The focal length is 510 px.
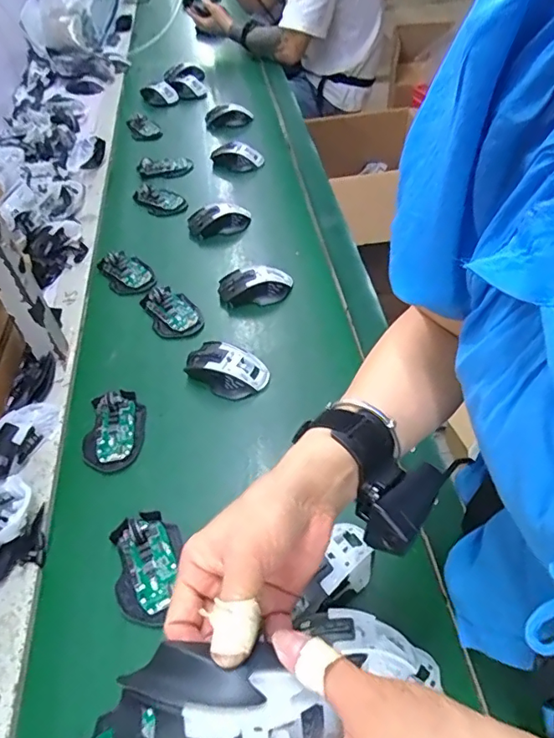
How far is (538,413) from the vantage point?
0.221 meters

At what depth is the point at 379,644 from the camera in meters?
0.427

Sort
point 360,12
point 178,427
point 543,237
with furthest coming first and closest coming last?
point 360,12 → point 178,427 → point 543,237

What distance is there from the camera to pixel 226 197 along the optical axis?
102.6 centimetres

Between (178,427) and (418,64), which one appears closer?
(178,427)

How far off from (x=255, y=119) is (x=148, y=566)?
3.516 feet

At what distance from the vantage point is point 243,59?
1.449m

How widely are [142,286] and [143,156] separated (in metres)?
0.431

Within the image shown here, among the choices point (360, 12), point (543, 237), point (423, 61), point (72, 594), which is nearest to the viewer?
point (543, 237)

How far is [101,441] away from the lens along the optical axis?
24.67 inches

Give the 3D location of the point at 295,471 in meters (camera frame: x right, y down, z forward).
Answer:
(0.012, 0.063, 0.312)

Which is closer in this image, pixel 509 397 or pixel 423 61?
pixel 509 397

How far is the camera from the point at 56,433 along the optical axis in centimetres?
64.8

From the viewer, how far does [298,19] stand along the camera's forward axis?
1355mm

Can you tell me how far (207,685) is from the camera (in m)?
0.250

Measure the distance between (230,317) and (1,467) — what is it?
0.365 m

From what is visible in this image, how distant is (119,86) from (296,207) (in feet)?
2.562

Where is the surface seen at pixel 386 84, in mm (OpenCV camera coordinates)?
(545, -1418, 2545)

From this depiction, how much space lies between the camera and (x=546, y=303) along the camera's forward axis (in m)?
0.198

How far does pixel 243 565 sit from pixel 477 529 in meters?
0.249

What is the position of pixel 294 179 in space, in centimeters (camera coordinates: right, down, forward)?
(3.6, -39.7, 106.7)

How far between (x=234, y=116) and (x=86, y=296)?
64.2 cm
